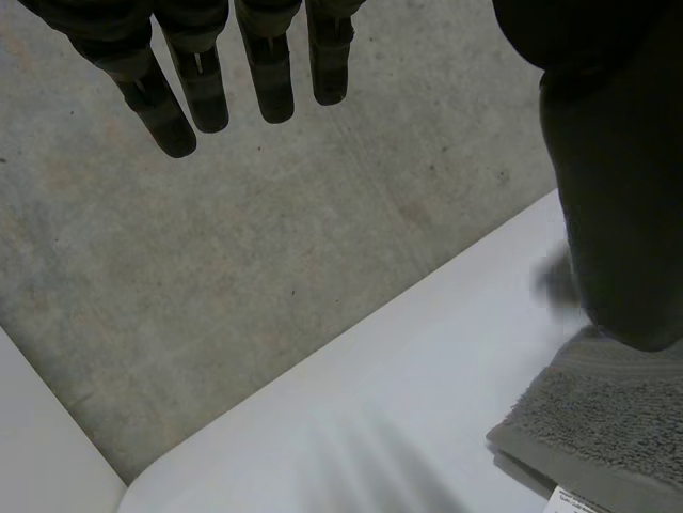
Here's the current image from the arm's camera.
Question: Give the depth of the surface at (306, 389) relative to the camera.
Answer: Approximately 21.7 inches.

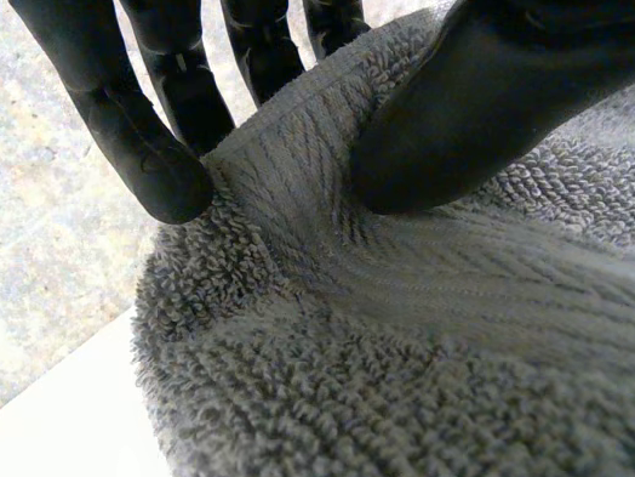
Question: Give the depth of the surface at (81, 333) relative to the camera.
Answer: Approximately 18.9 inches.

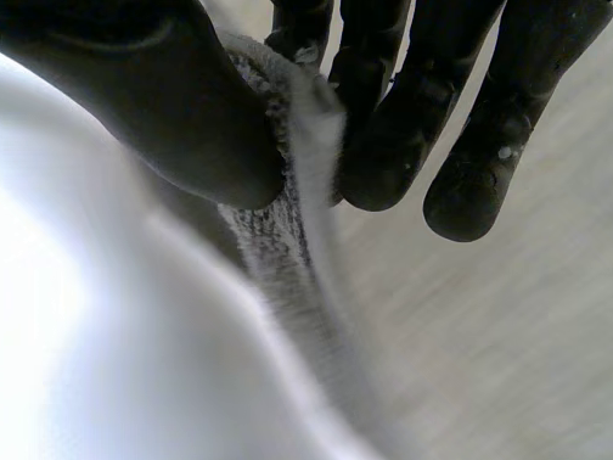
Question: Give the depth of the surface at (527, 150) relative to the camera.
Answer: Approximately 20.3 inches.

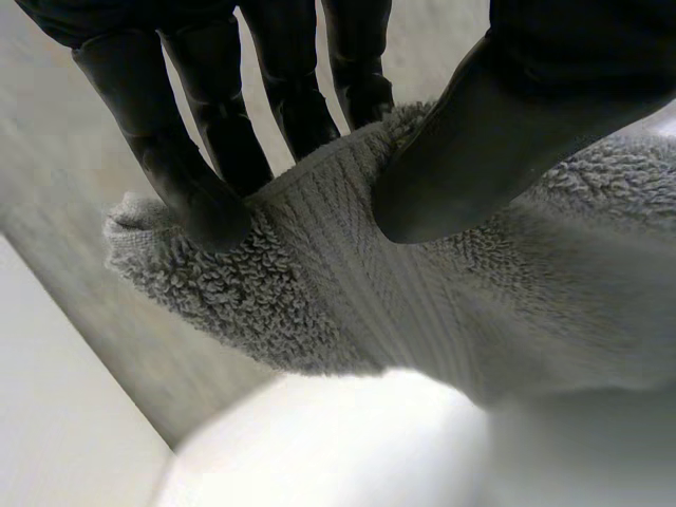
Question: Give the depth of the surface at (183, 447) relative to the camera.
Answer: Approximately 27.0 inches.

